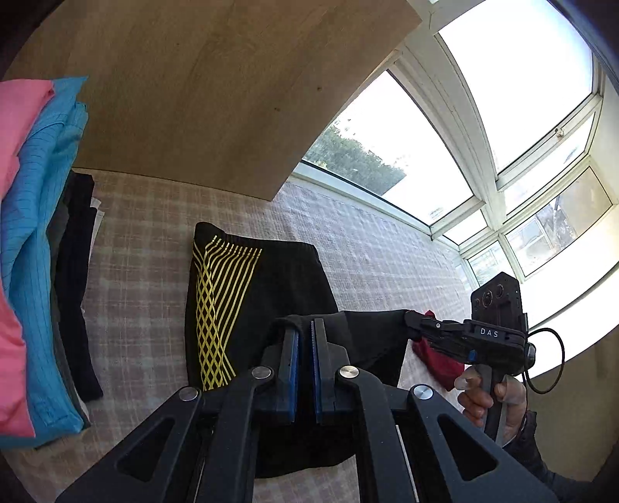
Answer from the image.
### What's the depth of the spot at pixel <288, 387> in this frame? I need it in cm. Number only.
7.1

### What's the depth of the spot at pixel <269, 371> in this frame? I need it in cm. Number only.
7.5

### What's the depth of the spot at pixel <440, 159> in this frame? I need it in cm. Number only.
62.9

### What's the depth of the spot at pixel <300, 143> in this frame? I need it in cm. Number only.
33.4

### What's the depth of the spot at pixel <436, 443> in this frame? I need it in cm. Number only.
4.1

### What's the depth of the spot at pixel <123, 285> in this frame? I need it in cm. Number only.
18.7

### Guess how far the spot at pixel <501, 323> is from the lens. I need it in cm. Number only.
21.2

